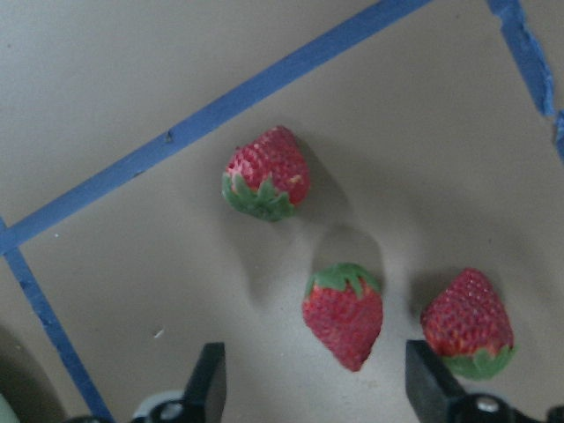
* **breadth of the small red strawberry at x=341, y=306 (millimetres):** 33
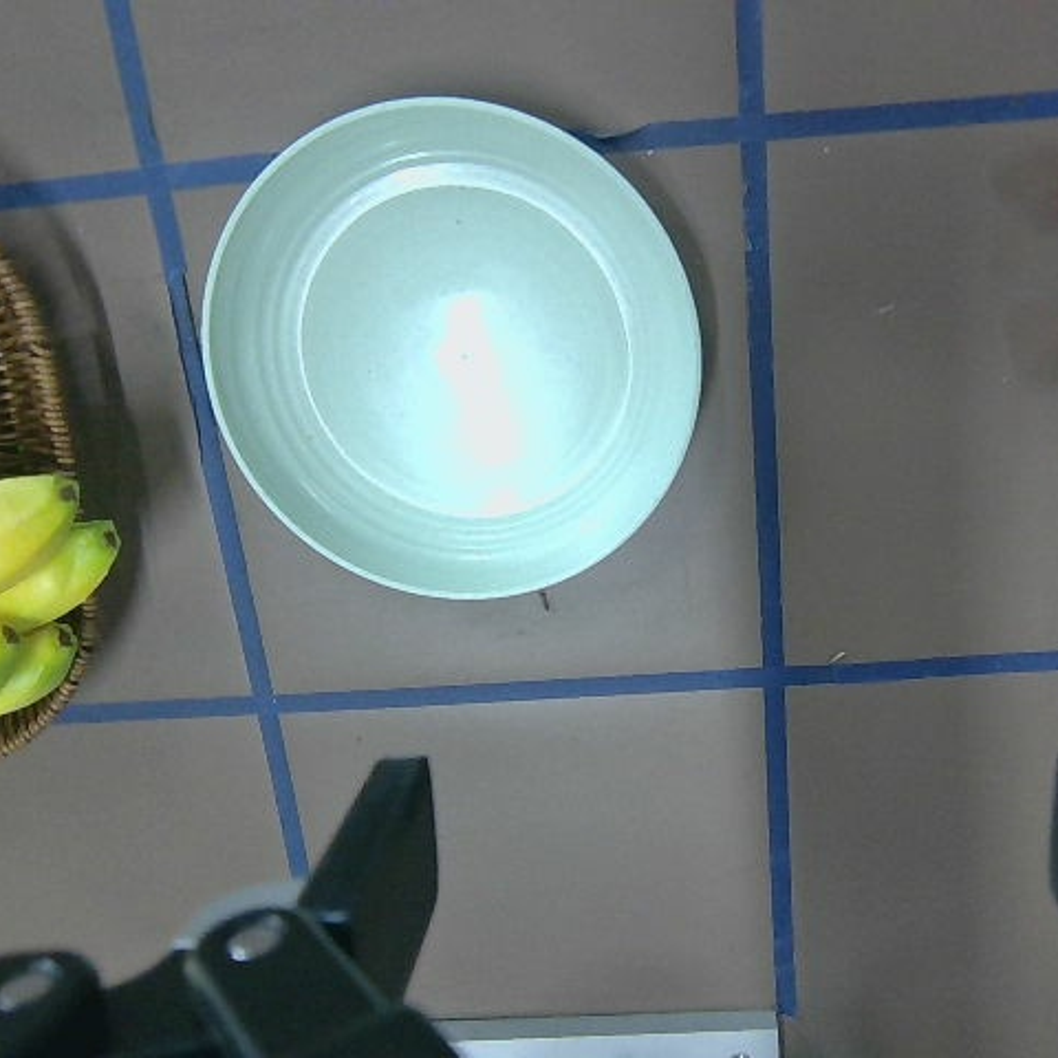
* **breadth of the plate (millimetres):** 196
